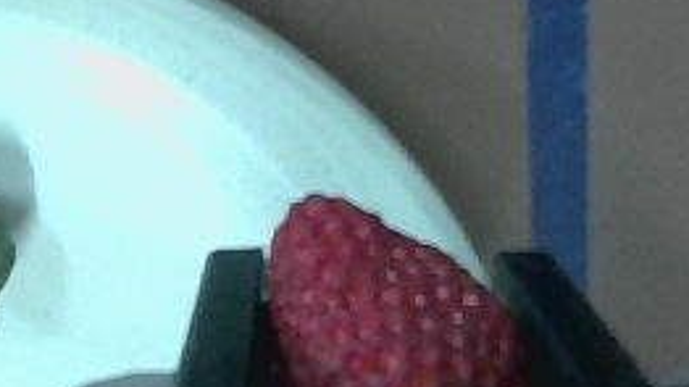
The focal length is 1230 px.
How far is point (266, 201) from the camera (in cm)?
20.1
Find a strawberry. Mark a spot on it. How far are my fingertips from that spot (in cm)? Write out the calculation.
Where the fingertips would meet: at (387, 319), depth ≈ 15.9 cm
Strawberry: at (398, 354), depth ≈ 12.5 cm
Ahead = object depth - fingertip depth = 12.5 - 15.9 = -3.4 cm
Right of the fingertips ≈ -0.1 cm
Down from the fingertips ≈ -0.5 cm
Straight-line distance = sqrt(ahead^2 + right^2 + down^2) = sqrt((-3.4)^2 + (-0.1)^2 + (-0.5)^2) = 3.4 cm
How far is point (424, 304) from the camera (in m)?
0.13
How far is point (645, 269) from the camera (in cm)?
22.0
